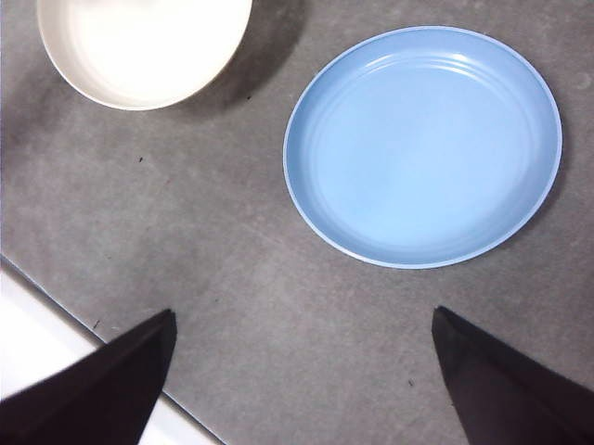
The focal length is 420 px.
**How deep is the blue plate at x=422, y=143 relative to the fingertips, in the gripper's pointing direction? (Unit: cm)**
Estimated 22.6cm.

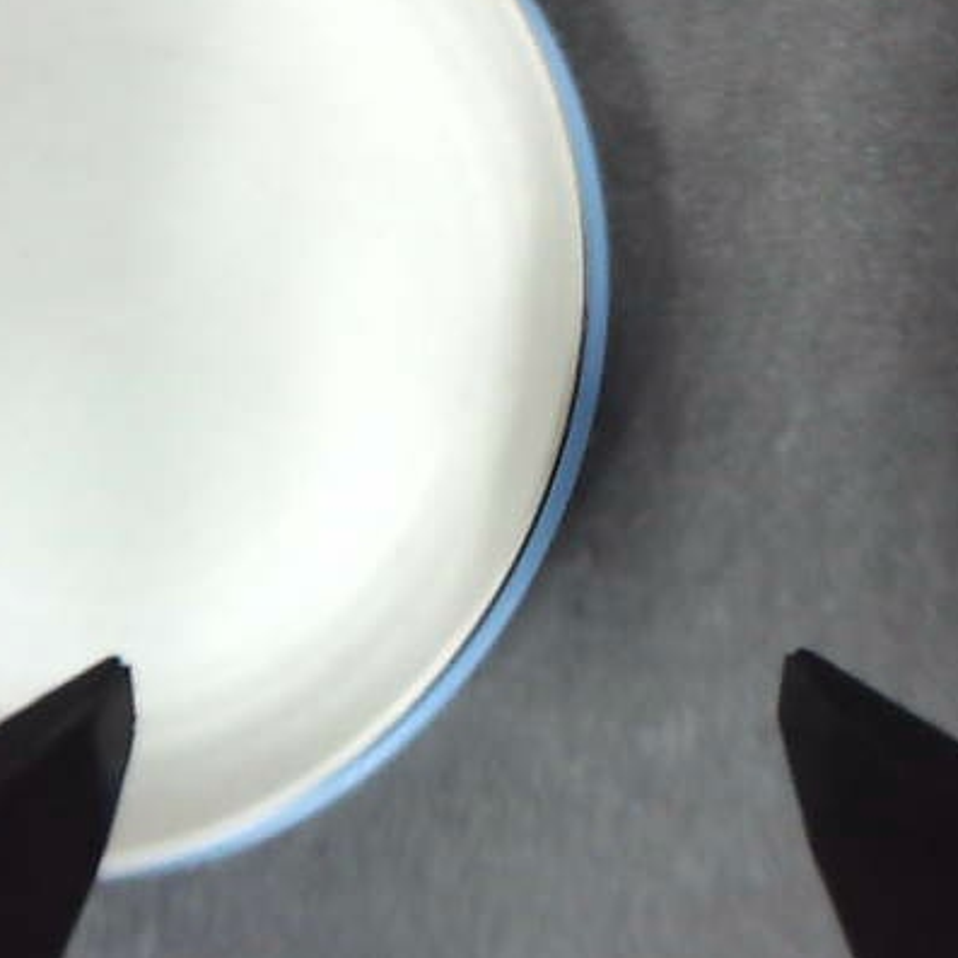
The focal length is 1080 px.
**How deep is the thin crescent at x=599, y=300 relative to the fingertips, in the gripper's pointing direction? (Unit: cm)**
Estimated 7.4cm.

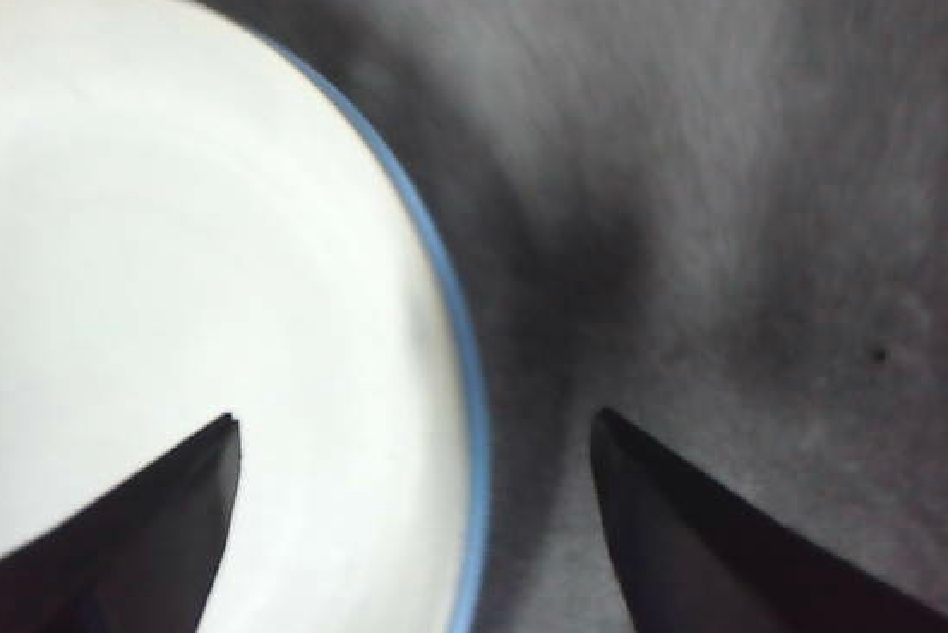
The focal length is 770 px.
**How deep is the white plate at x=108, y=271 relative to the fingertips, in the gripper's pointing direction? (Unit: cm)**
Estimated 7.8cm.

